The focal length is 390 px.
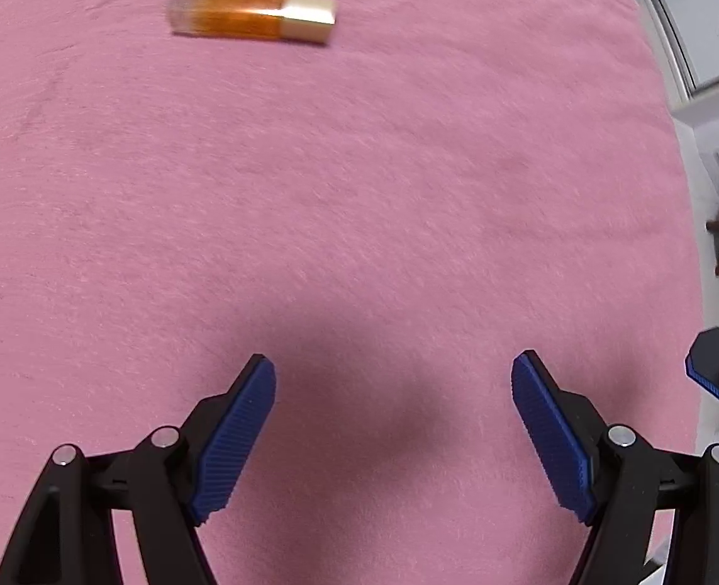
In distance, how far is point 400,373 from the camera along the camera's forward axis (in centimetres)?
23.8

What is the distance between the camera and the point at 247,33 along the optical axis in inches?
8.49

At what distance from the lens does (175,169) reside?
213 millimetres

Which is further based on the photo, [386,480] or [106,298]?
[386,480]

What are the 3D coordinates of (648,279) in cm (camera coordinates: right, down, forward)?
(27.0, -0.6, 29.0)

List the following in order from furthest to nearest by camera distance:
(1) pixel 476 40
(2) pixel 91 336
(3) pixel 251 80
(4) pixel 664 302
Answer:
1. (4) pixel 664 302
2. (1) pixel 476 40
3. (3) pixel 251 80
4. (2) pixel 91 336

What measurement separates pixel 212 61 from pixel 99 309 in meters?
0.18

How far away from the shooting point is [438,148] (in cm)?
24.6

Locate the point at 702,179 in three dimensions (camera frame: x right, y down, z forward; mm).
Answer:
(1393, -431, 1060)

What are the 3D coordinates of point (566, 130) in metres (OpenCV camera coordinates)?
(0.173, -0.135, 0.271)

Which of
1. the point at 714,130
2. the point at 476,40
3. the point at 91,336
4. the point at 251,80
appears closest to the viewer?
the point at 91,336

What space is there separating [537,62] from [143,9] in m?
0.33

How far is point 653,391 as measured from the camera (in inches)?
11.37

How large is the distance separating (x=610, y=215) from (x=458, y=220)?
15.4cm

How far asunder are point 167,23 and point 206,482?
294 mm

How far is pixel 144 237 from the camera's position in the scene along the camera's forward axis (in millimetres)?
209

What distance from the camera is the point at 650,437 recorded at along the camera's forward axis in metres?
0.29

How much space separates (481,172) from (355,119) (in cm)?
9.5

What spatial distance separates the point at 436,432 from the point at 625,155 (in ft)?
1.00

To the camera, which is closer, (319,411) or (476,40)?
(319,411)

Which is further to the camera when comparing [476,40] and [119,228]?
[476,40]

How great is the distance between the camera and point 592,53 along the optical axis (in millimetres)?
286

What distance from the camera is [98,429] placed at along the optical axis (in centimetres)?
20.0
